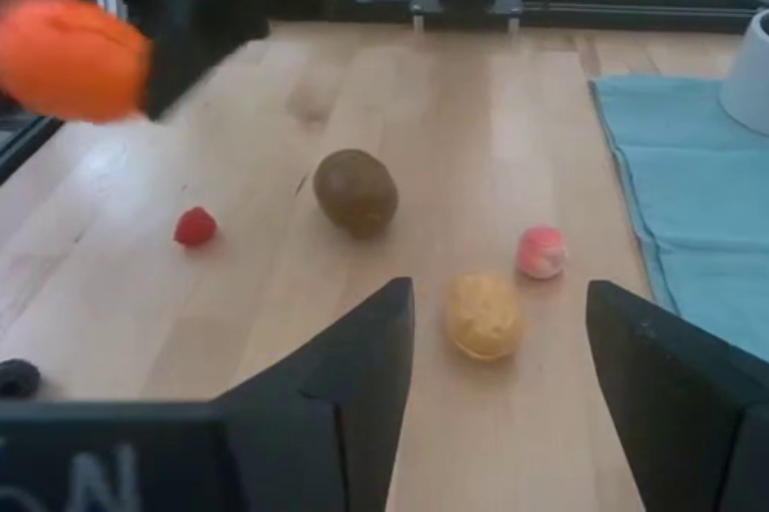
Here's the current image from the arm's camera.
Input: Measure the width of the red berry from the image.
Output: 2.7 cm
Input: Distance of the red berry from the lens?
Output: 33.2 cm
